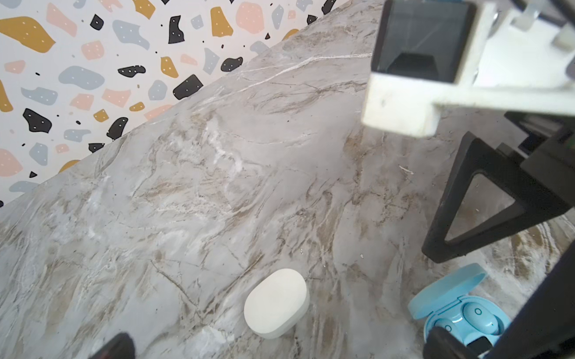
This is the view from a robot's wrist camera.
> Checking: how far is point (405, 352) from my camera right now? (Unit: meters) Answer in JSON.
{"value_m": 0.228}
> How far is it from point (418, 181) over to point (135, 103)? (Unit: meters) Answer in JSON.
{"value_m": 0.494}
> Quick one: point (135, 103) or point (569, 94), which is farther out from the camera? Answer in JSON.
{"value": "point (135, 103)"}
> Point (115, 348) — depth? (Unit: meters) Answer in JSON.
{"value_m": 0.083}
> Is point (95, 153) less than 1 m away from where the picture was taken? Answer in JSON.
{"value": true}
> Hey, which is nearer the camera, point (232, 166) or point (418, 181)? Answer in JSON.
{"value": "point (418, 181)"}
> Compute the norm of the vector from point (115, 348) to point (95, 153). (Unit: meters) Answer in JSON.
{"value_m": 0.528}
